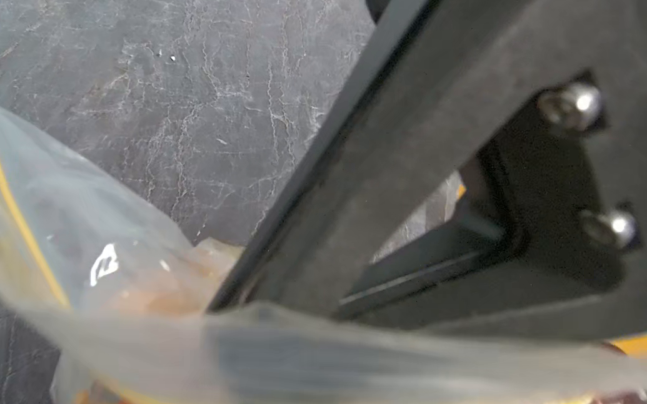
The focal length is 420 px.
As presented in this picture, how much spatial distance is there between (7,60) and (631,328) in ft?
1.20

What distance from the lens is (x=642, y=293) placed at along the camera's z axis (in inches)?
3.24

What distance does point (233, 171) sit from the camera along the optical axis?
0.871 feet

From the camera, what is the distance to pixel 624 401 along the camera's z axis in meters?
0.22

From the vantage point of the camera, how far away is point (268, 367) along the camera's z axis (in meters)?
0.08

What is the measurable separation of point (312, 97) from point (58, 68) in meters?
0.19

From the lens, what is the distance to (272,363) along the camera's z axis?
0.08 meters

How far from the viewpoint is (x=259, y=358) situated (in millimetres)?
77

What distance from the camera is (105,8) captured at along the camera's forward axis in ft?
1.08

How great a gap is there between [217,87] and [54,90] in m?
0.11

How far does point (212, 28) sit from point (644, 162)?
13.25 inches

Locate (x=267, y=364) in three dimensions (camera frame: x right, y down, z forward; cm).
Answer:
(-1.0, 2.6, 7.7)

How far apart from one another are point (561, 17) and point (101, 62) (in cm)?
32.0

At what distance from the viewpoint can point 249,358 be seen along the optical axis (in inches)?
3.03

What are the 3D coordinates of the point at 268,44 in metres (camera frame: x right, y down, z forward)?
(-0.048, -0.128, 0.344)

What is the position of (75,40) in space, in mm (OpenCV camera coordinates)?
(-197, -120, 302)

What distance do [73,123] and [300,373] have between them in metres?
0.25

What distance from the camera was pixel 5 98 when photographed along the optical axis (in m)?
0.26
